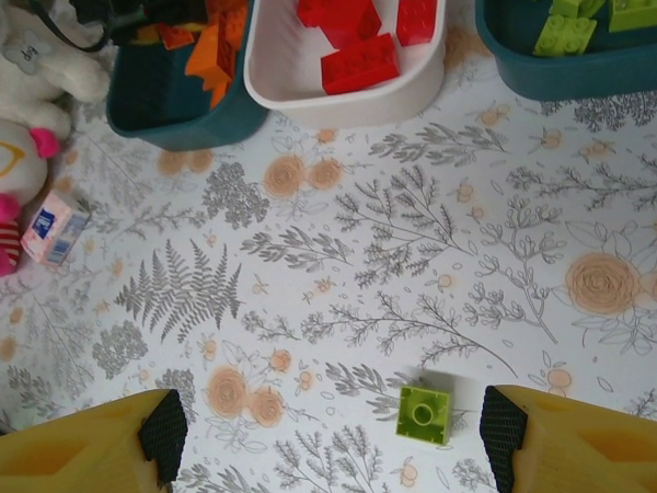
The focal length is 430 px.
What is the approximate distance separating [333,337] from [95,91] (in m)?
0.43

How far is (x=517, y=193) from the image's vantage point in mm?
302

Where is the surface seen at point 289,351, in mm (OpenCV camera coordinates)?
(-31, 85, 347)

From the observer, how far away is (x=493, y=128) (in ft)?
1.05

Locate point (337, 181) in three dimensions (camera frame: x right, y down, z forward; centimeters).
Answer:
(0.8, -5.6, 36.5)

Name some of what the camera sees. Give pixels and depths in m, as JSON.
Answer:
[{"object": "small pink-and-blue packet", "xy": [55, 228], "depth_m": 0.470}]

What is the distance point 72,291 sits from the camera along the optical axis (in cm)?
47.4

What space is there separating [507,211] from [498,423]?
0.796 ft

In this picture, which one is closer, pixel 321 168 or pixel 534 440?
pixel 534 440

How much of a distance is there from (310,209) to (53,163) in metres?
0.39

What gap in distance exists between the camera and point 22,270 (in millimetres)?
522

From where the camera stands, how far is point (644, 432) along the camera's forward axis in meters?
0.07

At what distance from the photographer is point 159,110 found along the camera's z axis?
46.9cm

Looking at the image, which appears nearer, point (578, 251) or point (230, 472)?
point (578, 251)

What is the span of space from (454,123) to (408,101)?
0.141ft

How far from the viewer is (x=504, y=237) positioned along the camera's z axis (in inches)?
11.77

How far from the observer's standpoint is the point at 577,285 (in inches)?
10.76
